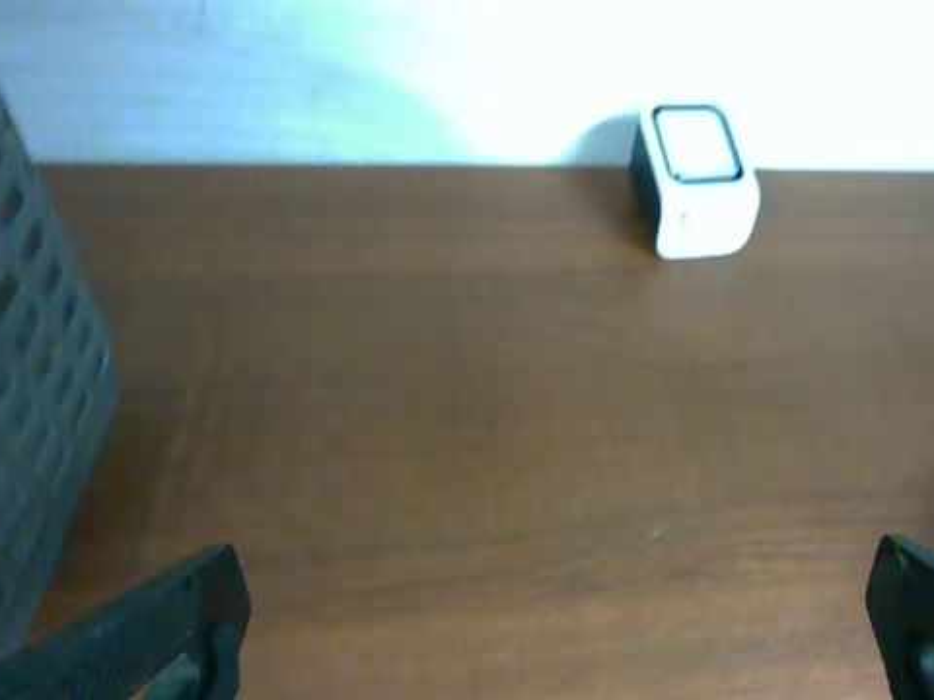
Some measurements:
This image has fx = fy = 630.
For alignment with the grey basket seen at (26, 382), the direction of travel is left.
To be level with the grey basket, the gripper must still advance 18.5 cm.
